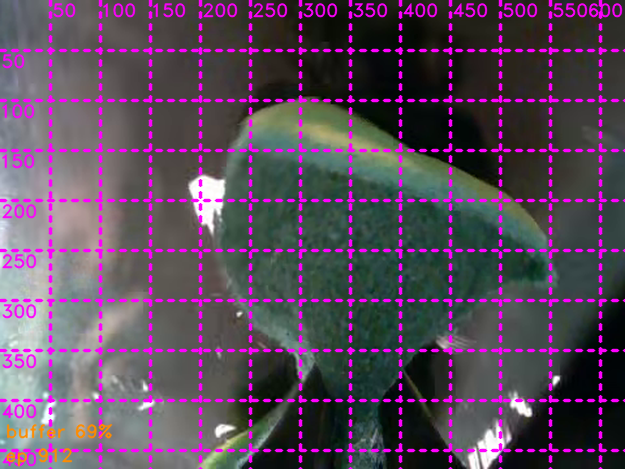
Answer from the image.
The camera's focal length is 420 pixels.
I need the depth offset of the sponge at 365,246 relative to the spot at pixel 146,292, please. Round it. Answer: -0.04 meters
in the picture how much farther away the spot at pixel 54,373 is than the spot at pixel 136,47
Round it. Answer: 0.04 meters
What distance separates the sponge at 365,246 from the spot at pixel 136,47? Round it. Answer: 0.06 meters
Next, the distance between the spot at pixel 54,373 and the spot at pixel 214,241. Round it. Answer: 0.07 meters
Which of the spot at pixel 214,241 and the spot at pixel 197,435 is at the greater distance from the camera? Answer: the spot at pixel 197,435
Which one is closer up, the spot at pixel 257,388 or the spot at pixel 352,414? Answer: the spot at pixel 352,414
